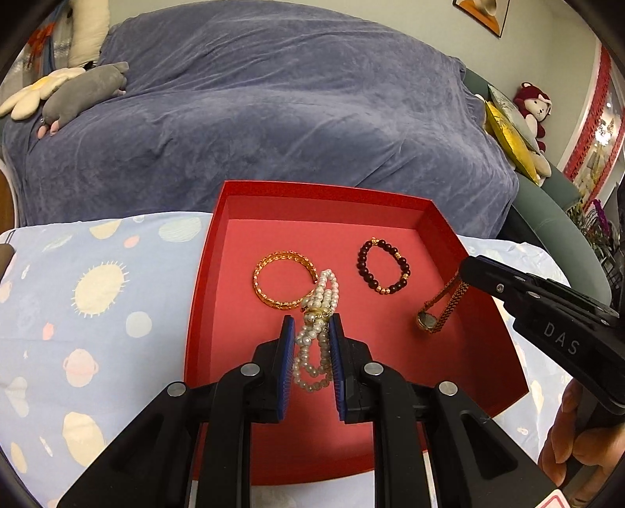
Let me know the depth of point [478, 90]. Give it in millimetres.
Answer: 1043 mm
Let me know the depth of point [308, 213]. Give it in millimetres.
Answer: 265 mm
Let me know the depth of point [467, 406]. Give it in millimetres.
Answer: 50 mm
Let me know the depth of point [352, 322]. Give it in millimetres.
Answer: 199 mm
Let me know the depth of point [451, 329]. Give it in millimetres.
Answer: 208 mm
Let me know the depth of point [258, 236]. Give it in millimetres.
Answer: 245 mm
